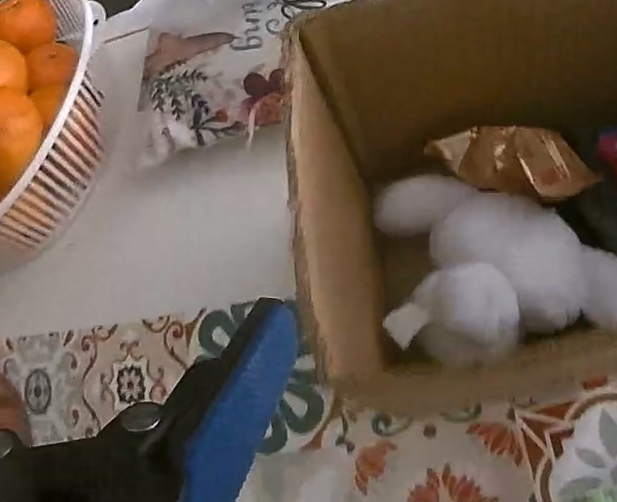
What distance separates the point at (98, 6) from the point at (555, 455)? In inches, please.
around 17.3 in
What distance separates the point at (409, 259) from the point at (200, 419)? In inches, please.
around 8.9 in
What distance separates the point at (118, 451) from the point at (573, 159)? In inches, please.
around 9.7 in
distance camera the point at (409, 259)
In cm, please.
around 30.4 cm
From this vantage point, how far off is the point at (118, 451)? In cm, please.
around 8.5 cm
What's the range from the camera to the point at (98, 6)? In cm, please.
around 39.2 cm
